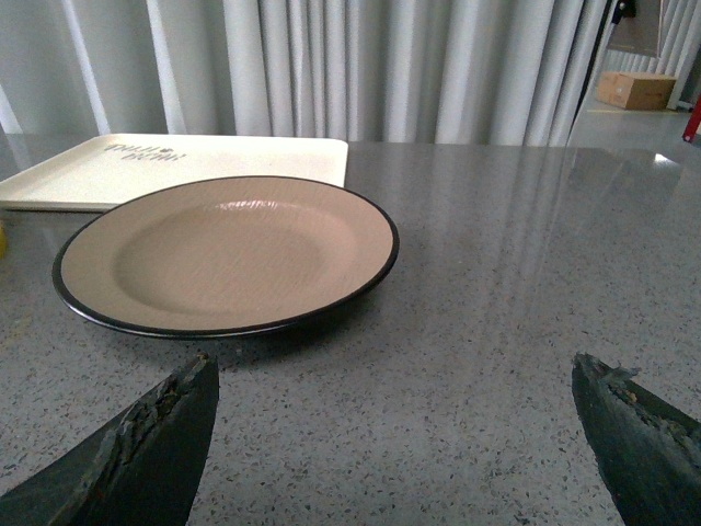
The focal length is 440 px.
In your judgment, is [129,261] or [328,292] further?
[129,261]

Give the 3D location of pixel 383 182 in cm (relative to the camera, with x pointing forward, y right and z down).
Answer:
(55.3, 4.2, -10.9)

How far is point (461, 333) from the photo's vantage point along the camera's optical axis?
0.292 meters

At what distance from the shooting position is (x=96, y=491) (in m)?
0.060

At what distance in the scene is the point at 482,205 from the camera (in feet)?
1.615

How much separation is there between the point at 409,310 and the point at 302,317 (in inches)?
4.31

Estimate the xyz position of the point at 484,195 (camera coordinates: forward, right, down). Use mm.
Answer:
(520, 160, -87)

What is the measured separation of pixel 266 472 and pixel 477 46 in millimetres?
660

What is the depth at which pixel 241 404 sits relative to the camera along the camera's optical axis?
9.21 inches

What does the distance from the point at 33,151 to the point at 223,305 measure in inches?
22.36

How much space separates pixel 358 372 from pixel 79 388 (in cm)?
15.7

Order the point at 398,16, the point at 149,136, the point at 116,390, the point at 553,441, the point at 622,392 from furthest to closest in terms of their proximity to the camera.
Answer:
the point at 149,136
the point at 398,16
the point at 116,390
the point at 553,441
the point at 622,392

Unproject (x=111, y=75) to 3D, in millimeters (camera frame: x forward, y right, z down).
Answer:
(671, -372, -300)

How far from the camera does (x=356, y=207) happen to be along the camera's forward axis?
1.154 feet

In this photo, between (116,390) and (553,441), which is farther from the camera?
(116,390)

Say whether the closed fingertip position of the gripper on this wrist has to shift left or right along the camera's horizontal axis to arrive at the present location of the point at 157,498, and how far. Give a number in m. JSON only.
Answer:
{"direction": "left", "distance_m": 0.042}

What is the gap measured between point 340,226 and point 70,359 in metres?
0.203

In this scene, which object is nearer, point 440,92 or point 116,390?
point 116,390

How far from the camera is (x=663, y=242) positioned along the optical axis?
0.420 m

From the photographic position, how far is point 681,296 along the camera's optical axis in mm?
338

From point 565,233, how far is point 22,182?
609 millimetres

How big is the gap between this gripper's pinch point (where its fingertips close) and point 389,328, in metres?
0.196

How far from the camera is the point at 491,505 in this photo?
189mm

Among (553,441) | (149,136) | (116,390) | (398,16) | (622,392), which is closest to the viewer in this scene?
(622,392)

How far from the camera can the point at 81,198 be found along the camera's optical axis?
0.480m

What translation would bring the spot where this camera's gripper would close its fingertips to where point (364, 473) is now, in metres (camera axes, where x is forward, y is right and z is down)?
(0.100, -0.002, 0.072)

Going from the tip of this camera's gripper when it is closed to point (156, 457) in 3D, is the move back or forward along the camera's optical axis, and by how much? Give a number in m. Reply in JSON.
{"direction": "back", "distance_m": 0.027}
